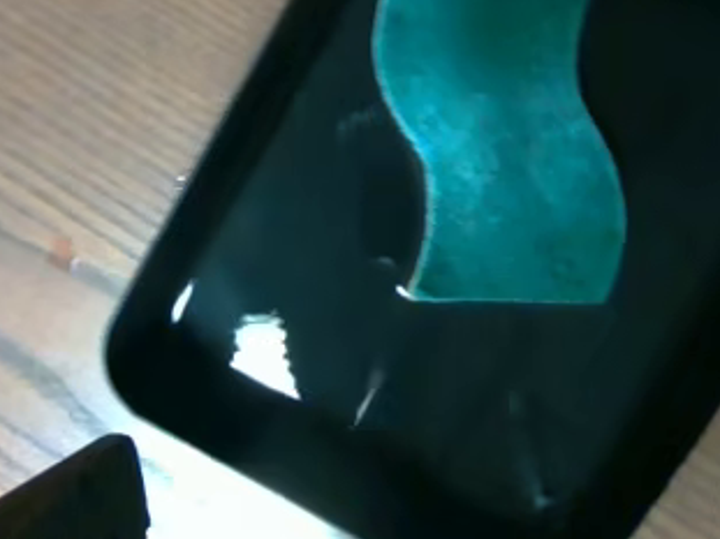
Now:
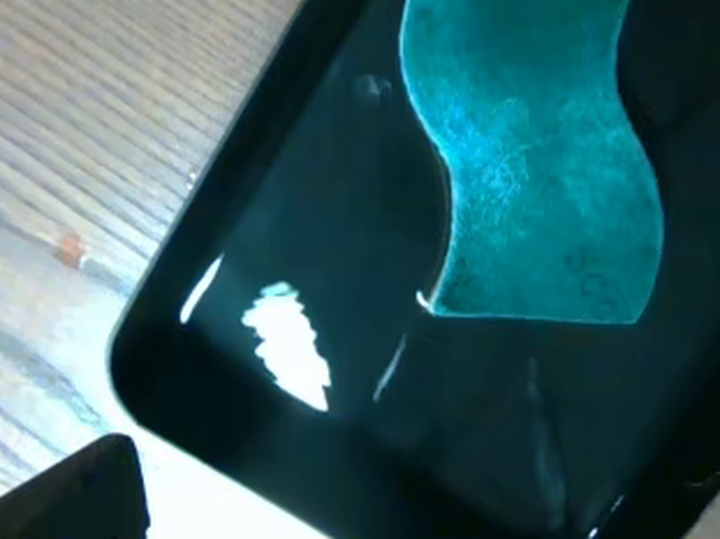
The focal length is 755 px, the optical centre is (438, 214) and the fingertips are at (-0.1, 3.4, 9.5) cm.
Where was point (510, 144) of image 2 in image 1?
[480, 138]
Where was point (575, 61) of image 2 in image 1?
[537, 59]
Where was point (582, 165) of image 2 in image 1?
[547, 156]
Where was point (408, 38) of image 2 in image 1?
[382, 41]
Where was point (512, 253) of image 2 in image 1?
[485, 240]
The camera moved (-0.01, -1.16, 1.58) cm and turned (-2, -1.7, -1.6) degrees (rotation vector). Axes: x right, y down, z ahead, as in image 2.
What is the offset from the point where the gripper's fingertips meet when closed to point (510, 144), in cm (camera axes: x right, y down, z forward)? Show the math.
Match in image 1: (480, 138)
Lens distortion: small
With the camera's turn undone = (480, 138) rotated by (2, 1.7, 1.6) degrees = (505, 113)
Disparity in y = 113 − 144 = -31 px
Pixels from centre = 113 − 214 = -101 px
Depth = (focal length × move down − pixels from centre × move ahead) ÷ disparity = (755 × (-1.16) − (-101) × 1.58) ÷ (-31) = (-875.8 − (-159.58)) ÷ (-31) = -716.22 ÷ (-31) = 23.1 cm
Right of the camera = (x − centre x) × depth ÷ focal length = (510 − 438) × 23.1 ÷ 755 = 2.2 cm
Down from the camera = (y − centre y) × depth ÷ focal length = (144 − 214) × 23.1 ÷ 755 = -2.1 cm
From the fingertips = (right, down, depth) − fingertips = (2.2, -2.1, 23.1) − (-0.1, 3.4, 9.5) = (2.3, -5.5, 13.6) cm
If I closed now, would that point be between the fingertips? no
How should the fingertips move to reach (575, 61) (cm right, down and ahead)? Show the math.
Match in image 1: (537, 59)
Lens distortion: small
With the camera's turn undone = (537, 59) rotated by (2, 1.7, 1.6) degrees = (565, 34)
Disparity in y = 34 − 61 = -27 px
Pixels from centre = 34 − 214 = -180 px
Depth = (focal length × move down − pixels from centre × move ahead) ÷ disparity = (755 × (-1.16) − (-180) × 1.58) ÷ (-27) = (-875.8 − (-284.4)) ÷ (-27) = -591.4 ÷ (-27) = 21.9 cm
Right of the camera = (x − centre x) × depth ÷ focal length = (575 − 438) × 21.9 ÷ 755 = 4.0 cm
Down from the camera = (y − centre y) × depth ÷ focal length = (61 − 214) × 21.9 ÷ 755 = -4.4 cm
From the fingertips = (right, down, depth) − fingertips = (4.0, -4.4, 21.9) − (-0.1, 3.4, 9.5) = (4.1, -7.8, 12.4) cm
If I closed now, would that point be between the fingertips? no
